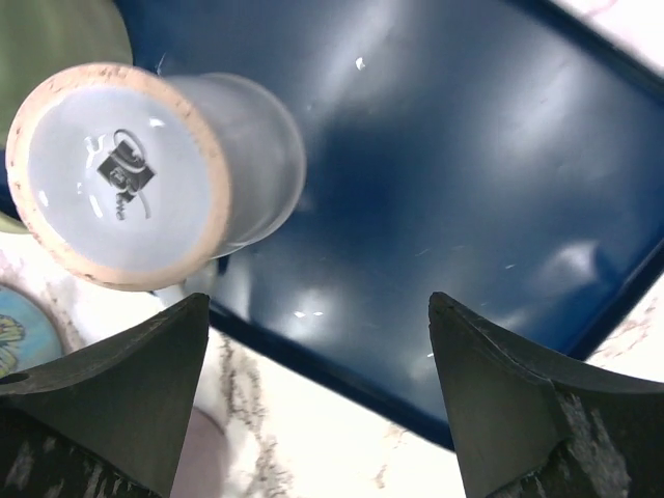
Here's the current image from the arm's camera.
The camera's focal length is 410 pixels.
Can you tell whether the mug near (146, 175) is broader than 0.03 meters?
[1] Yes
[2] No
[1]
How far are the dark navy tray near (485, 140) and the mug near (146, 175) from each other?
[1] 0.16 meters
[2] 0.10 meters
[3] 0.34 meters
[4] 0.23 meters
[1]
What's your best estimate of how long the mug near (146, 175) is?
[1] 0.25 meters
[2] 0.12 meters
[2]
